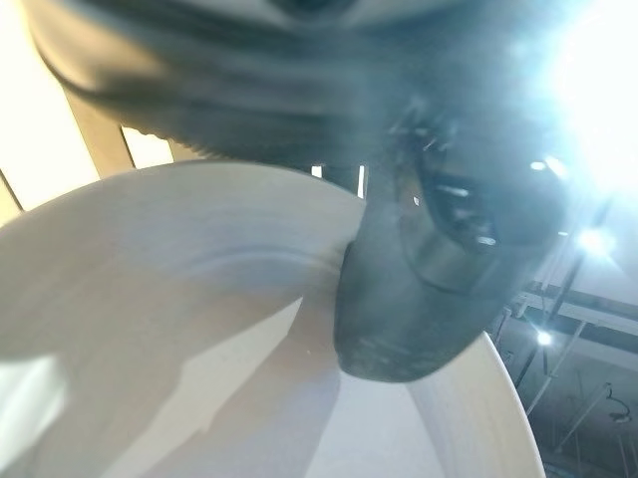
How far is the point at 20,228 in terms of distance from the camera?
0.151 ft

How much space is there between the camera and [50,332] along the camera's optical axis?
0.170 feet

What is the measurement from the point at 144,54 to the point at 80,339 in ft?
0.17

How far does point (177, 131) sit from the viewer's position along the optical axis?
62 mm

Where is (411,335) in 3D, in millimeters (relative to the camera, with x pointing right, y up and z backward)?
(14, -15, -52)

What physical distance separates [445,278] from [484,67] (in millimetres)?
32

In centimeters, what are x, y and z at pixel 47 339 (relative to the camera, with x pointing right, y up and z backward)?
(-4.9, -1.5, -5.2)

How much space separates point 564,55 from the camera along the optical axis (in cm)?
4.7

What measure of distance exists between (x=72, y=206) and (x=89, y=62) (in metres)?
0.07

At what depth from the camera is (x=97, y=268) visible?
5.4 centimetres

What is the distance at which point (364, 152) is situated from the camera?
5.6 centimetres

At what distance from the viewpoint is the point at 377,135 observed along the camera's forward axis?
5.3cm

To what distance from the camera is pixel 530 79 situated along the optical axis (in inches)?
1.79

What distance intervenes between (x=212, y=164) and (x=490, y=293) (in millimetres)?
53

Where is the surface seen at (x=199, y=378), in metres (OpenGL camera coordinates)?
(-0.028, -0.027, -0.064)

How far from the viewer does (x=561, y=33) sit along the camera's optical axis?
0.04m

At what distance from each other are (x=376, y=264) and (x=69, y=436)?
63 millimetres

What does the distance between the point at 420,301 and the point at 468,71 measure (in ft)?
0.12
